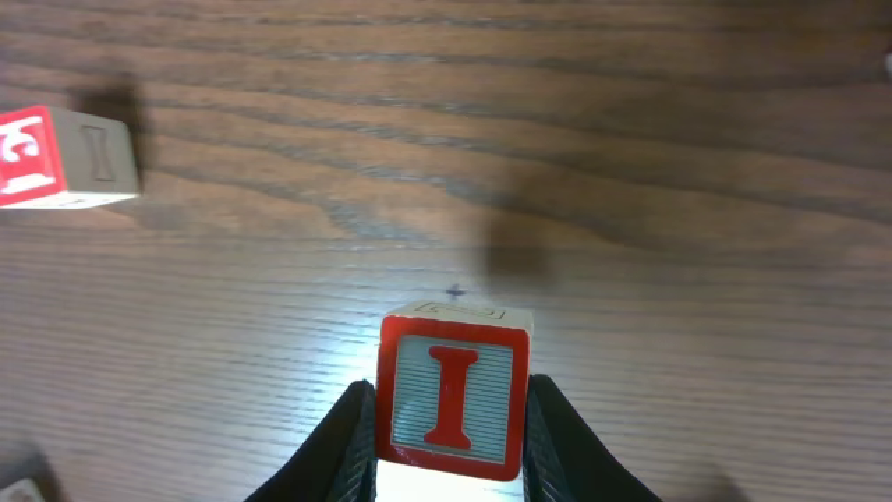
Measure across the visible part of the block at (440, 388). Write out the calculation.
Real size ≈ 2.7 cm
Opposite edges: (377, 382), (524, 396)
Size in pixels = √((524 − 377)² + (396 − 382)²) = 148 px
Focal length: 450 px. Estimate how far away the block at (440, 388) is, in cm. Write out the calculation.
Depth = focal length × real size ÷ size in pixels = 450 × 2.7 ÷ 148 = 8.2 cm
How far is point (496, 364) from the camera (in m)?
0.08
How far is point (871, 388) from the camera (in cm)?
13.7
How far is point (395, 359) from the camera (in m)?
0.09
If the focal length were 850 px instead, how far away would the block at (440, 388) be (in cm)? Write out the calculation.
Depth = focal length × real size ÷ size in pixels = 850 × 2.7 ÷ 148 = 15.5 cm
